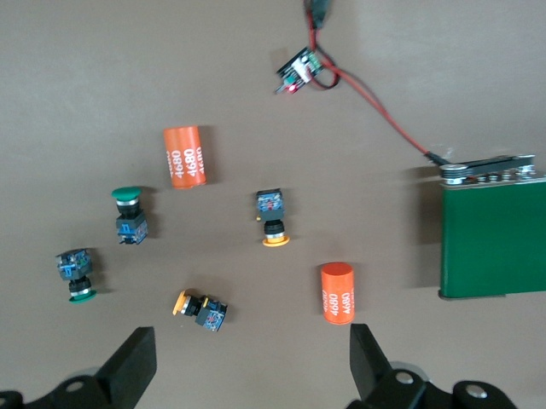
**Are the robot's fingers to the left of the orange cylinder at (182, 142)? Yes or no?**
no

**Which lateral direction should the end effector move to get clear of the green button at (130, 193)?**
right

**Should the gripper go down or up in the frame to narrow its gap to the green button at (130, 193)?**
up

